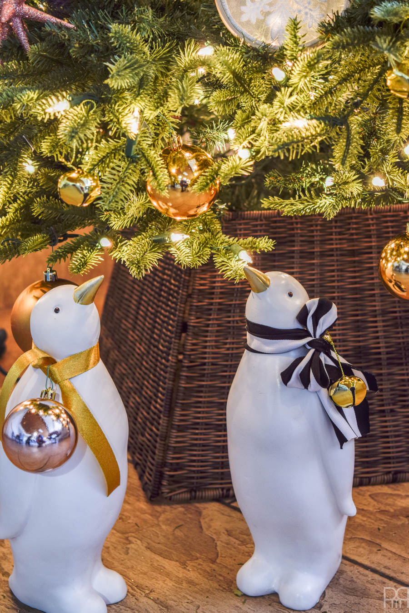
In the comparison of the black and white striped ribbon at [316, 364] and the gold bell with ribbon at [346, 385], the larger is the black and white striped ribbon.
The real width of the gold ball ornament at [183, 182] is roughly 0.08 metres.
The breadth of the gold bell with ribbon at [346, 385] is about 0.04 metres.
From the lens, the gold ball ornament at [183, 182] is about 0.96 metres away.
